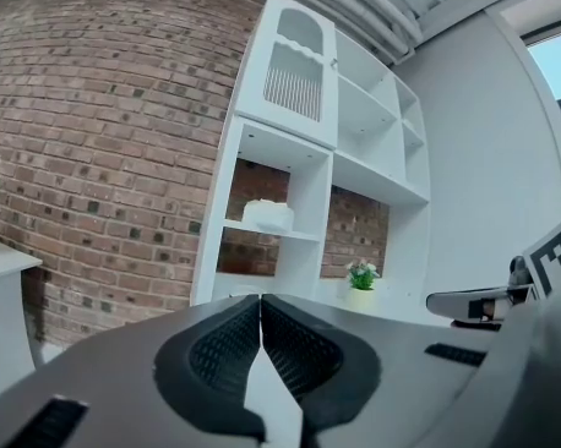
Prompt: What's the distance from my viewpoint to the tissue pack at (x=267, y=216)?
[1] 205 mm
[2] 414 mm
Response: 2

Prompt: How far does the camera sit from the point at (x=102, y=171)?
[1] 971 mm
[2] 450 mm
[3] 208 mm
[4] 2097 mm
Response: 2

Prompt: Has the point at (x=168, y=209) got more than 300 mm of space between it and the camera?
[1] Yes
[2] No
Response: 1

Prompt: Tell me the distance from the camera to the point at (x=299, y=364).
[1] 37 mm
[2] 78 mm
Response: 2

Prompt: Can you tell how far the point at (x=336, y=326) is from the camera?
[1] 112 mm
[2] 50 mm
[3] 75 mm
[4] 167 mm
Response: 3

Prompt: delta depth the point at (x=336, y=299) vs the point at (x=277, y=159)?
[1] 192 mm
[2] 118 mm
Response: 1

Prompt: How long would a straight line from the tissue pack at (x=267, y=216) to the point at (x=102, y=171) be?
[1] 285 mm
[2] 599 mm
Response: 2

